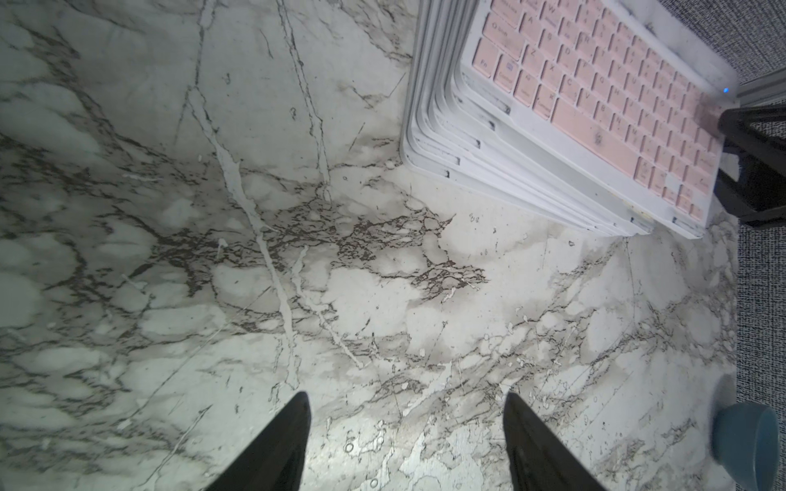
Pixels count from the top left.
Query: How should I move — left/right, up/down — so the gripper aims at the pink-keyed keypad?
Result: 0.106m to the right and 0.114m up
